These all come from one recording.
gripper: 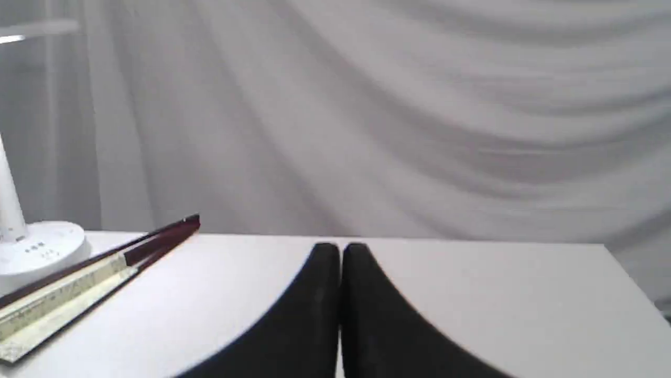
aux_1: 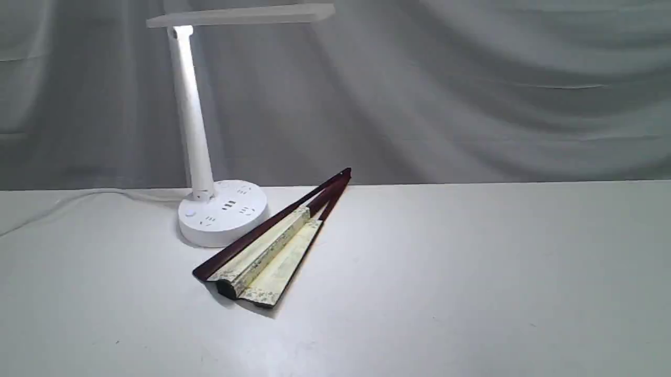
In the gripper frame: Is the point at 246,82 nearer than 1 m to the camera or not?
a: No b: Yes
a: No
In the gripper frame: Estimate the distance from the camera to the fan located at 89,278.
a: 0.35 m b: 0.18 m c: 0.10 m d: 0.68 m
d: 0.68 m
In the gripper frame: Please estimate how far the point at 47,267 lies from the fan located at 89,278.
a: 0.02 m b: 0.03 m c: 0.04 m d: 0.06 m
d: 0.06 m
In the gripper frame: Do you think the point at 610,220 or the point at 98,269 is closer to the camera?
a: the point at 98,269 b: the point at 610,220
a: the point at 98,269
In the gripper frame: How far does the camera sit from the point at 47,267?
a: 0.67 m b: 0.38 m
a: 0.67 m
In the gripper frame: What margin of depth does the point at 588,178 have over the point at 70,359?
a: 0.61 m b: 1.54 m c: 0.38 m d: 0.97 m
d: 0.97 m
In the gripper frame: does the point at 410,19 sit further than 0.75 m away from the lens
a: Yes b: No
a: Yes
